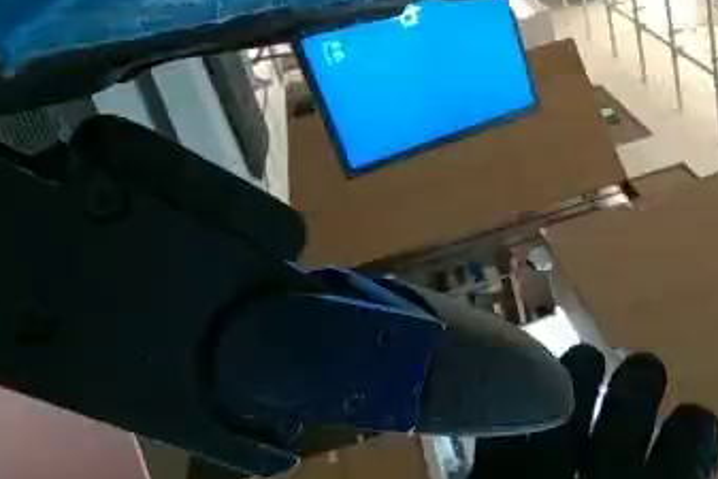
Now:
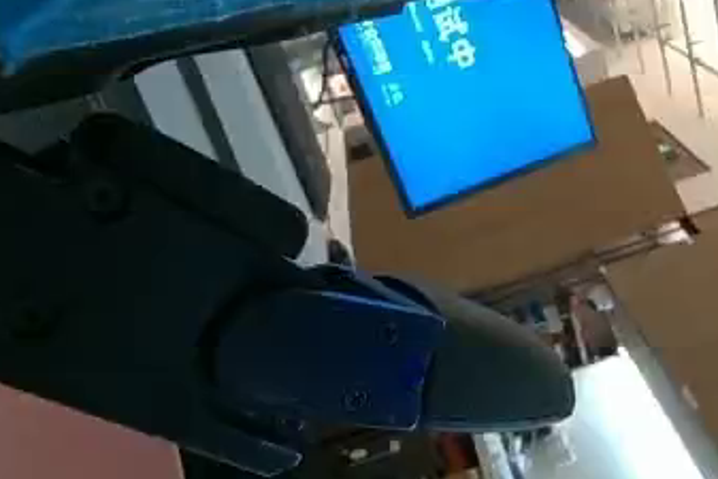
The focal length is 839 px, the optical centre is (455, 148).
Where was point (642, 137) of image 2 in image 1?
[585, 101]
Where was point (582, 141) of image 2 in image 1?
[525, 104]
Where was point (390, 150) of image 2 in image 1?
[331, 109]
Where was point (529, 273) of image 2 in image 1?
[469, 234]
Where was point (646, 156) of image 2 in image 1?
[589, 120]
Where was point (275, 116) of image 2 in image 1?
[214, 78]
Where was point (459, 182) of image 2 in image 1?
[399, 142]
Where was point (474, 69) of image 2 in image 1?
[417, 29]
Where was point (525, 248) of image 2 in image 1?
[466, 208]
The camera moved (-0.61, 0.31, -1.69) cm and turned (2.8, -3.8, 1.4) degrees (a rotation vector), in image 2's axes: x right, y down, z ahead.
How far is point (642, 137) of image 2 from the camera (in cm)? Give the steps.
In image 1: (585, 101)
Lens distortion: small
Without the rotation = (585, 101) rotated by (-2.8, 3.8, -1.4) degrees = (642, 138)
Shift in y = 138 − 137 = 1 px, too small to triangulate
Depth by eye ≈ 416.5 cm
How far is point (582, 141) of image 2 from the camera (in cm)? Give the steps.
In image 1: (525, 104)
Lens distortion: small
Without the rotation = (525, 104) rotated by (-2.8, 3.8, -1.4) degrees = (581, 142)
Shift in x = 581 − 582 = -1 px, too small to triangulate
Depth by eye ≈ 150.1 cm
